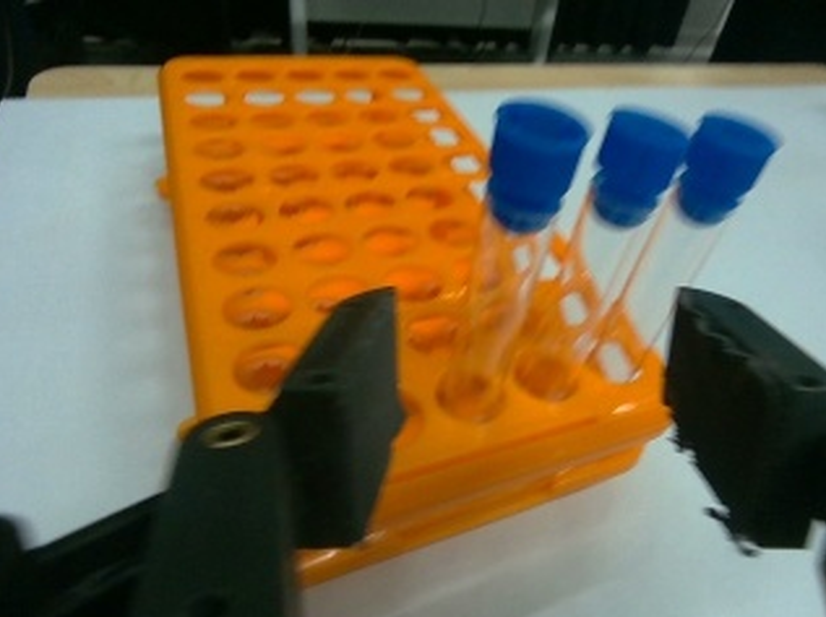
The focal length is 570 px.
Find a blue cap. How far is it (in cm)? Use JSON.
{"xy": [540, 136], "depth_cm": 9.3}
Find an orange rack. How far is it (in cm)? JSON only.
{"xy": [327, 157], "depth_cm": 22.0}
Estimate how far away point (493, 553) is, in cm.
16.6
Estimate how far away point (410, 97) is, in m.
0.277
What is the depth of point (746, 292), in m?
0.282
